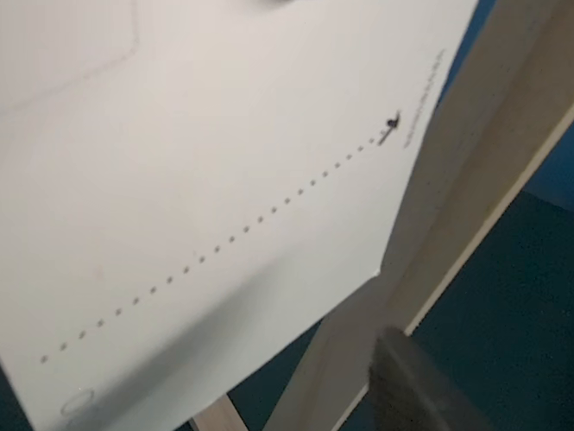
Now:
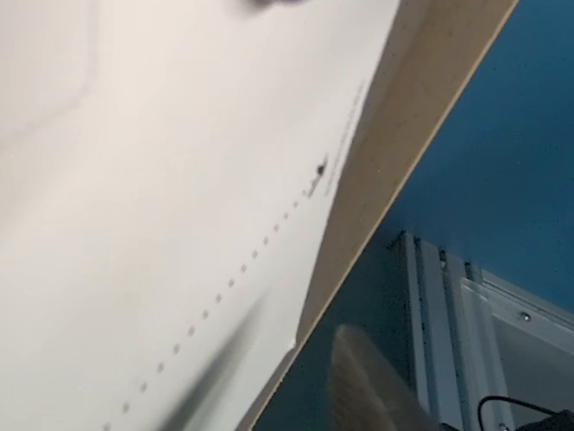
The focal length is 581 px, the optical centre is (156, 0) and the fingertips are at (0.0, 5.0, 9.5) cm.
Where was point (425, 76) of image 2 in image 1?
[567, 46]
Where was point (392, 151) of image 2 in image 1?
[528, 118]
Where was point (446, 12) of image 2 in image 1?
out of view
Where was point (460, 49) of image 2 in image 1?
out of view
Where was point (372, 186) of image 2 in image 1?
[508, 150]
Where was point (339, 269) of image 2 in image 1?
[475, 224]
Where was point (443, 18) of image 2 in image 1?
out of view
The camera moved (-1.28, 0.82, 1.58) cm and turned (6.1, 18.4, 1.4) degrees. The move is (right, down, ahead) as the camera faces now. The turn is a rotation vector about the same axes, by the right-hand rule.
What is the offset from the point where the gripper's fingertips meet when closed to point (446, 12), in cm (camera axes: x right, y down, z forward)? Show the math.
Same point in image 1: out of view, so can't triangulate
Depth by eye ~ 13.4 cm
Right of the camera = (x - centre x) * depth / focal length = (446 - 156) * 13.4 / 581 = 6.7 cm
Down from the camera = (y - centre y) * depth / focal length = (12 - 0) * 13.4 / 581 = 0.3 cm
From the fingertips = (right, down, depth) - fingertips = (6.7, 0.3, 13.4) - (0.0, 5.0, 9.5) = (6.7, -4.7, 3.9) cm
Between the fingers? no
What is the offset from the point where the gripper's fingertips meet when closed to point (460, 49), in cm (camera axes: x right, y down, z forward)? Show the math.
Same point in image 1: out of view, so can't triangulate
Depth by eye ~ 13.5 cm
Right of the camera = (x - centre x) * depth / focal length = (460 - 156) * 13.5 / 581 = 7.1 cm
Down from the camera = (y - centre y) * depth / focal length = (49 - 0) * 13.5 / 581 = 1.1 cm
From the fingertips = (right, down, depth) - fingertips = (7.1, 1.1, 13.5) - (0.0, 5.0, 9.5) = (7.1, -3.9, 4.0) cm
Between the fingers? no
